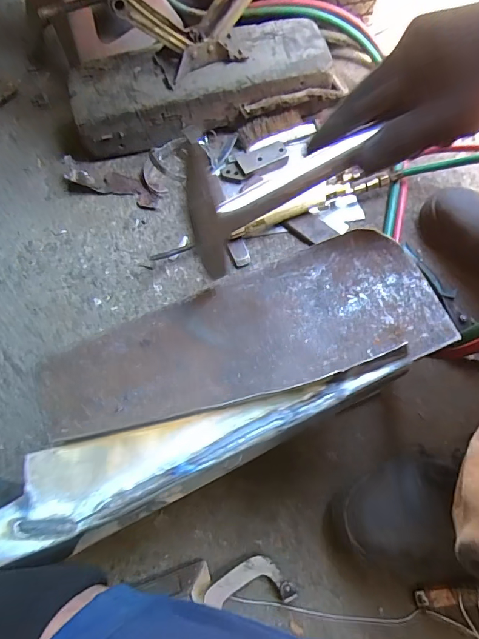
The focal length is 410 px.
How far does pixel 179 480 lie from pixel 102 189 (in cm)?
54.7

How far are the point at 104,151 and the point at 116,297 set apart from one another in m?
0.268

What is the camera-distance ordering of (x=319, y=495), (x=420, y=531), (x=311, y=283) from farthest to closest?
(x=319, y=495) → (x=420, y=531) → (x=311, y=283)

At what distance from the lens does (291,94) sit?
676mm

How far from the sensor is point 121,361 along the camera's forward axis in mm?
323

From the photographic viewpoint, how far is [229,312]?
332mm

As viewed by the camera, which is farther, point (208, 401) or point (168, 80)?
point (168, 80)

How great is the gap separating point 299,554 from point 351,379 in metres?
0.300

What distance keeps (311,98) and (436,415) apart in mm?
541

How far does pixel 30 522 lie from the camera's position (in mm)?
283

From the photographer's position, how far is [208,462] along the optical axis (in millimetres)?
293

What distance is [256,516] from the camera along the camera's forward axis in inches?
20.30

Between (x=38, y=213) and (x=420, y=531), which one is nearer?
(x=420, y=531)

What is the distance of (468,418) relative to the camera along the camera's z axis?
532mm

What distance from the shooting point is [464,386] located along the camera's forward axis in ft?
1.805

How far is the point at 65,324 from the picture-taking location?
61.3cm

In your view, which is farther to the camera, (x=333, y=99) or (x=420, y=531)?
(x=333, y=99)

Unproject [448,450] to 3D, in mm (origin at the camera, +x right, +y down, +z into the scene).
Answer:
(226, 142, 440)

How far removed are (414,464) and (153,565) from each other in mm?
332

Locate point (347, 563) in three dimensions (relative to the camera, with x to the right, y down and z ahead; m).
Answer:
(0.129, 0.290, 0.485)

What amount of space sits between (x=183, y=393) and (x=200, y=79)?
54.6 cm

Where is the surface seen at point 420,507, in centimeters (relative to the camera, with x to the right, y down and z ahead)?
(19.6, 20.4, 44.2)

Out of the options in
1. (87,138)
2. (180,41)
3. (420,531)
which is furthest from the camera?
(87,138)
